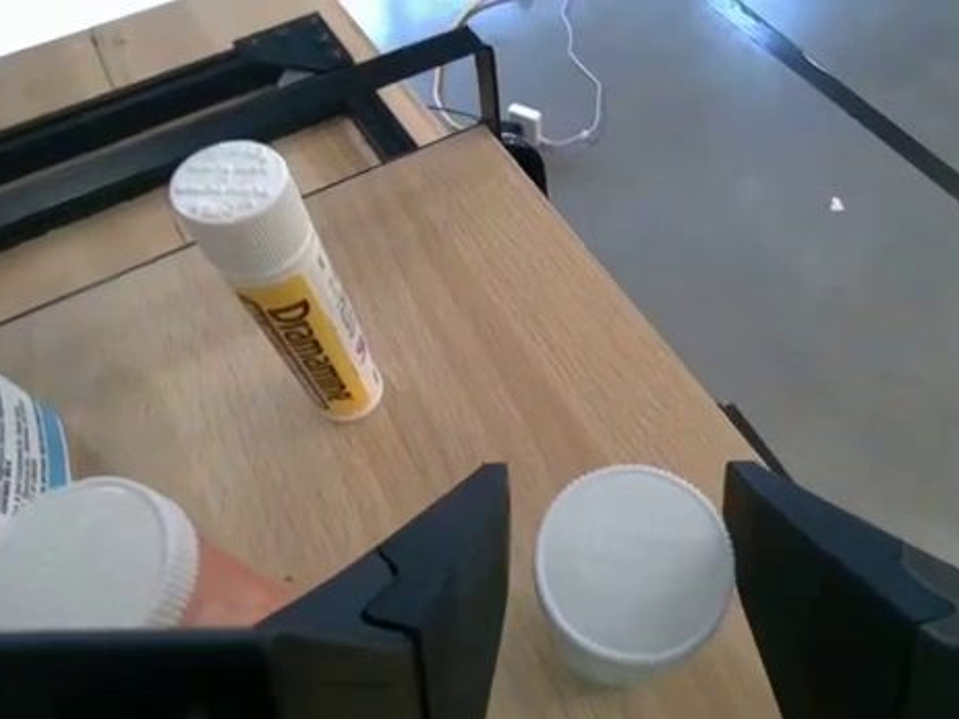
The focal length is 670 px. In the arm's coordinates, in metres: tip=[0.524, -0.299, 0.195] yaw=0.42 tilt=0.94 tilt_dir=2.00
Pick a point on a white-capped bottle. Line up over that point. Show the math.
White-capped bottle: at (628, 568)
Where the gripper would land: (629, 488)
Offset right in the image ≈ -0.002 m
Offset up in the image ≈ -0.018 m
Image right, in the arm's axes = (cos(yaw), sin(yaw)) = (cos(0.42), sin(0.42)) = (0.913, 0.408)
Image up, in the arm's axes = (-sin(yaw), cos(yaw)) = (-0.408, 0.913)
Move = offset right × image right + offset up × image up = -0.002 × (0.913, 0.408) + (-0.018) × (-0.408, 0.913) = (0.006, -0.017) m
Target = tip + move = (0.524, -0.299) + (0.006, -0.017) = (0.530, -0.316) m
Distance to move = √(0.006² + (-0.017)²) = 0.018 m
Already lined up (within 0.02 m)? 0.018 < 0.02, so yes
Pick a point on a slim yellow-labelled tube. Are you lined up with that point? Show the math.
Slim yellow-labelled tube: at (282, 280)
Where the gripper would land: (629, 488)
Offset right in the image ≈ -0.060 m
Offset up in the image ≈ 0.031 m
Image right, in the arm's axes = (cos(yaw), sin(yaw)) = (cos(0.42), sin(0.42)) = (0.913, 0.408)
Image up, in the arm's axes = (-sin(yaw), cos(yaw)) = (-0.408, 0.913)
Move = offset right × image right + offset up × image up = -0.060 × (0.913, 0.408) + 0.031 × (-0.408, 0.913) = (-0.067, 0.004) m
Target = tip + move = (0.524, -0.299) + (-0.067, 0.004) = (0.457, -0.295) m
Distance to move = √((-0.067)² + 0.004²) = 0.067 m
Lined up (within 0.02 m)? 0.067 ≥ 0.02, so no
